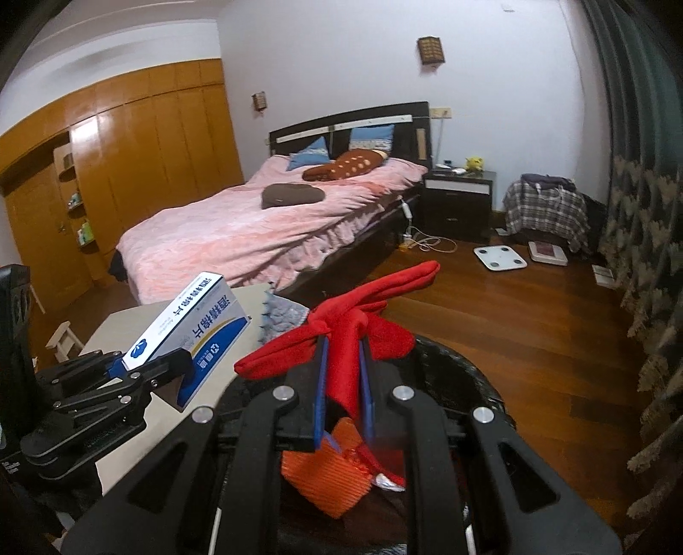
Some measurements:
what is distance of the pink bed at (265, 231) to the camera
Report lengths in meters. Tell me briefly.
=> The camera is 0.97 m from the pink bed at (265, 231).
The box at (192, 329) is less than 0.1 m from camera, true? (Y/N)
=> N
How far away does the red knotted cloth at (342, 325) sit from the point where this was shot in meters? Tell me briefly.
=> Close to 0.12 m.
